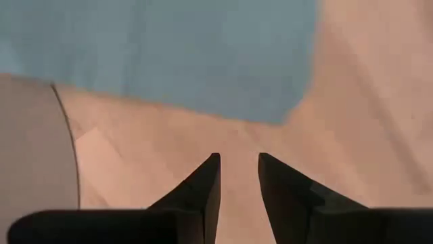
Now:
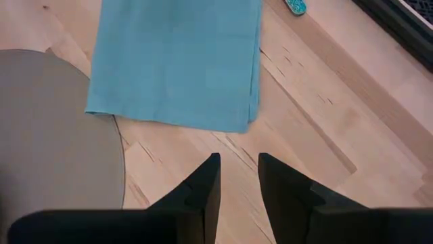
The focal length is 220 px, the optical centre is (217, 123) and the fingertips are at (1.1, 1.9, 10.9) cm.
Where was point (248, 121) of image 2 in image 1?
[292, 106]
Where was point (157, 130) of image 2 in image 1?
[130, 110]
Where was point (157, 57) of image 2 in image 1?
out of view
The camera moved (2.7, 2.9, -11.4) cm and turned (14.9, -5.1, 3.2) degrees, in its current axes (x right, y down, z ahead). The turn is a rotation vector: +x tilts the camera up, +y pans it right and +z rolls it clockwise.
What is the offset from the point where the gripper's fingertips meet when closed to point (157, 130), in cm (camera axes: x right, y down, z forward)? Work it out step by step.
In image 1: (130, 110)
Lens distortion: small
Without the rotation = (130, 110) rotated by (-14.9, 5.1, -3.2) degrees = (151, 172)
Disparity in y = 172 − 130 = 42 px
Pixels from centre = 172 − 123 = 49 px
Depth = (focal length × move down − pixels from centre × move ahead) / disparity = (220 × 2.9 − 49 × (-11.4)) / 42 = (638 − (-558.6)) / 42 = 1196.6 / 42 = 28.5 cm
Right of the camera = (x − centre x) × depth / focal length = (157 − 217) × 28.5 / 220 = -7.8 cm
Down from the camera = (y − centre y) × depth / focal length = (130 − 123) × 28.5 / 220 = 0.9 cm
From the fingertips = (right, down, depth) − fingertips = (-7.8, 0.9, 28.5) − (1.1, 1.9, 10.9) = (-8.9, -1.0, 17.6) cm
Between the fingers? no
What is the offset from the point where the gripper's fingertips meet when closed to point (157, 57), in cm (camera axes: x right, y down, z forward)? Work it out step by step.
In image 1: out of view, so can't triangulate
Depth by eye ≈ 29.8 cm
Right of the camera ≈ -8.3 cm
Down from the camera ≈ -9.0 cm
From the fingertips = (right, down, depth) − fingertips = (-8.3, -9.0, 29.8) − (1.1, 1.9, 10.9) = (-9.4, -10.9, 18.9) cm
Between the fingers? no
